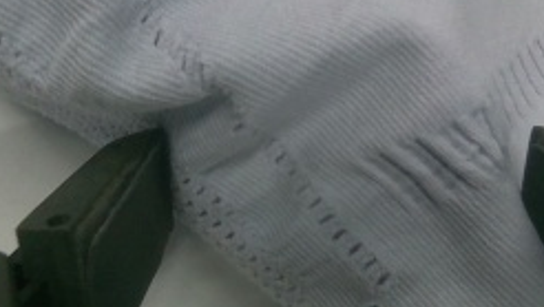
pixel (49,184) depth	11.4 centimeters
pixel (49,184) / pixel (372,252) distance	7.5 centimeters
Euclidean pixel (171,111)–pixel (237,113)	1.4 centimeters
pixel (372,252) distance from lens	8.8 centimeters
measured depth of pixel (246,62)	8.0 centimeters
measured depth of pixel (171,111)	9.1 centimeters
